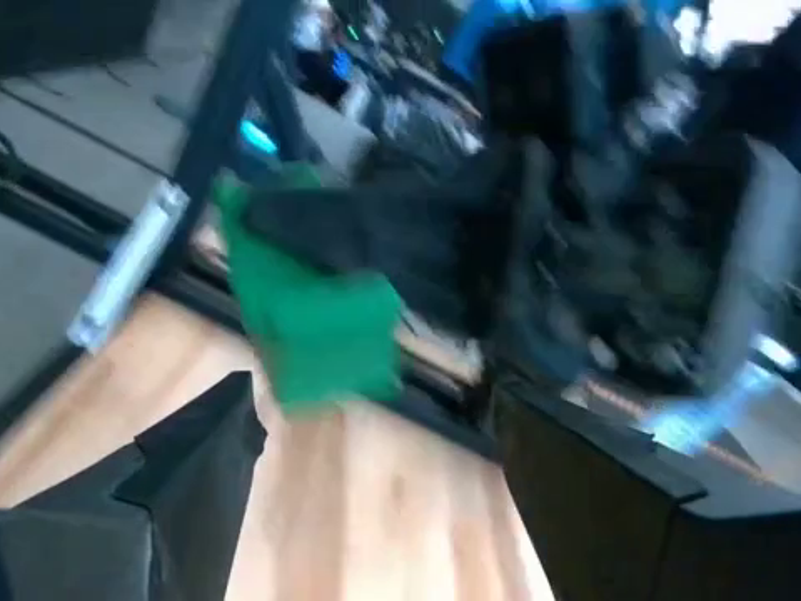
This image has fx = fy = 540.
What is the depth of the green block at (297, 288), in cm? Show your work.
True span ≈ 3.8 cm
Opposite edges: (239, 300), (376, 273)
Span in pixels = √((376 - 239)² + (300 - 273)²) = 140 px
Distance = focal length · true span / span in pixels = 540 · 3.8 / 140 = 14.7 cm
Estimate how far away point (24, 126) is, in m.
2.296
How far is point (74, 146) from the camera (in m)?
2.385
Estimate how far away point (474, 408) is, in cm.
56.8
